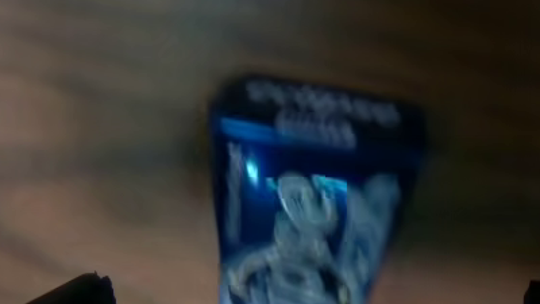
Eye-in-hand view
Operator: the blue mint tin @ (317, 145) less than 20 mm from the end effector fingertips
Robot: no
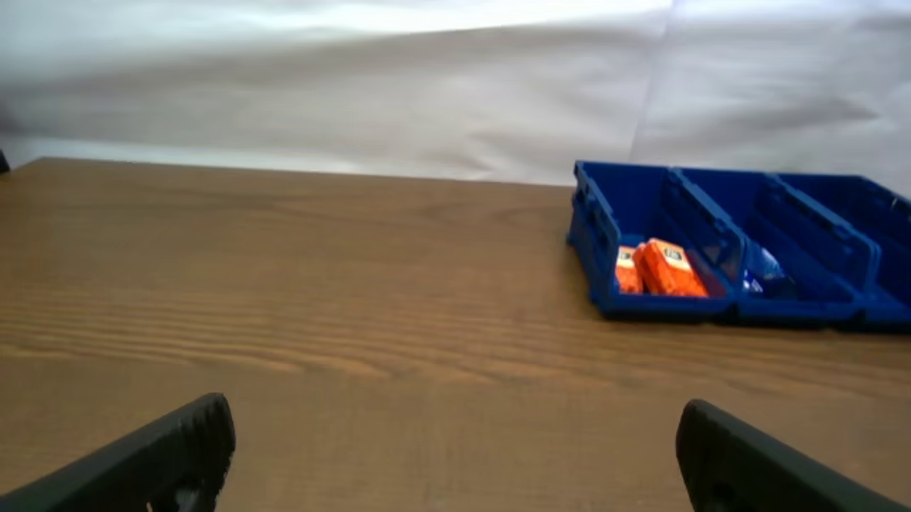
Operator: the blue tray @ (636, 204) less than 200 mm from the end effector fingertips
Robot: no
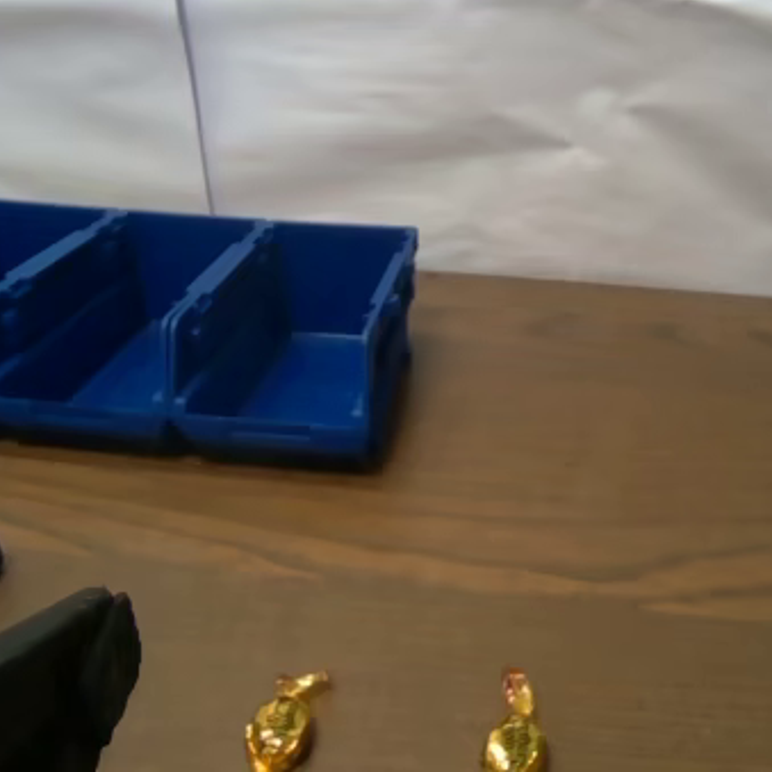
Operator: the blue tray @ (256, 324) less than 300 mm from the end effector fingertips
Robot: no
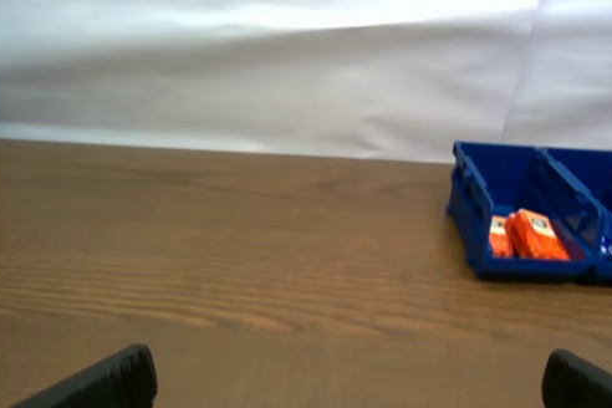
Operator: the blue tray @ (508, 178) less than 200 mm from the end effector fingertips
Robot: no
